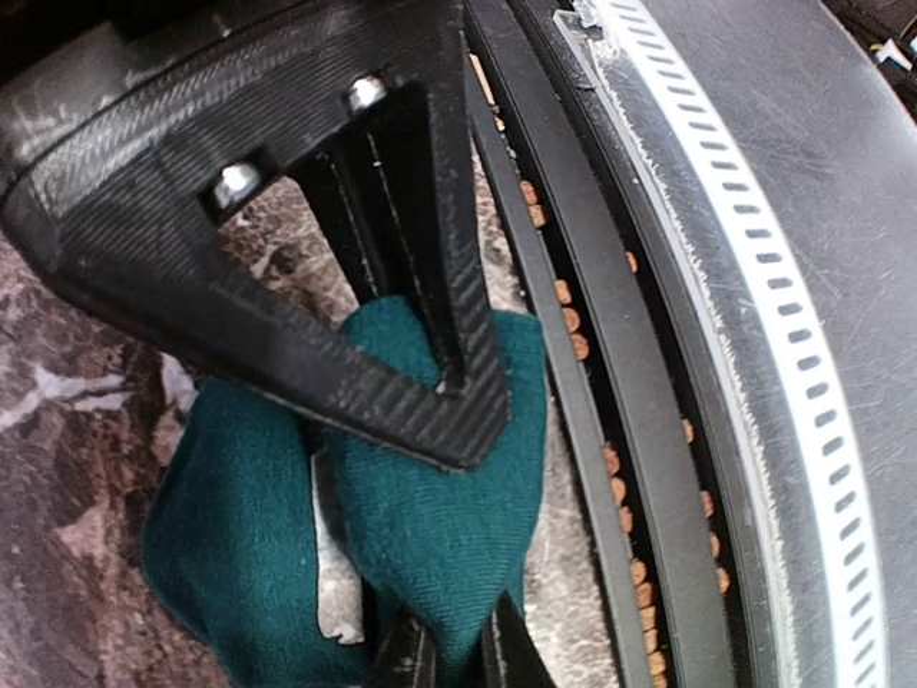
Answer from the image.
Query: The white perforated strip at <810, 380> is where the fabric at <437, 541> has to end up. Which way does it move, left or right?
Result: right
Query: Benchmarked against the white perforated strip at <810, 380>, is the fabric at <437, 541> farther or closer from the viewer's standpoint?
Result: closer
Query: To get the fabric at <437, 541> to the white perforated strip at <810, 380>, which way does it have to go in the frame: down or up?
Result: up
